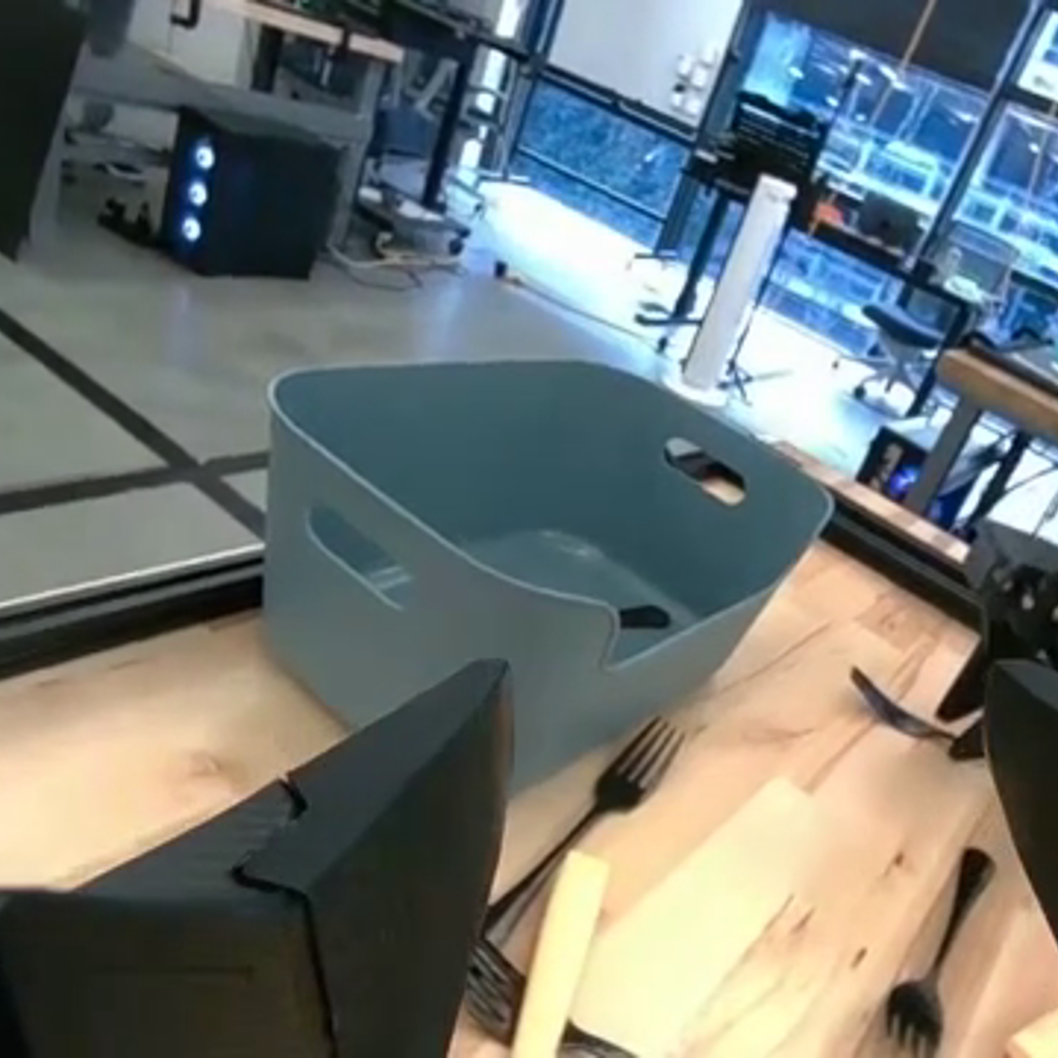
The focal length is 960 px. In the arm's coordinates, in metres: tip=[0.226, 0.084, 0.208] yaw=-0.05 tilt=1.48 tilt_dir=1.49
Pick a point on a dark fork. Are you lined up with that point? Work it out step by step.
Dark fork: at (627, 783)
Where the gripper would land, going straight down: below the image
Error right in the image ≈ 0.055 m
Error up in the image ≈ 0.249 m
Image right, in the arm's axes = (cos(yaw), sin(yaw)) = (cos(-0.05), sin(-0.05)) = (0.999, -0.050)
Image up, in the arm's axes = (-sin(yaw), cos(yaw)) = (0.050, 0.999)
Move = error right × image right + error up × image up = 0.055 × (0.999, -0.050) + 0.249 × (0.050, 0.999) = (0.067, 0.246) m
Goal = tip + move = (0.226, 0.084) + (0.067, 0.246) = (0.293, 0.330) m
Length of the move = √(0.067² + 0.246²) = 0.255 m
Lined up (within 0.02 m)? 0.255 ≥ 0.02, so no
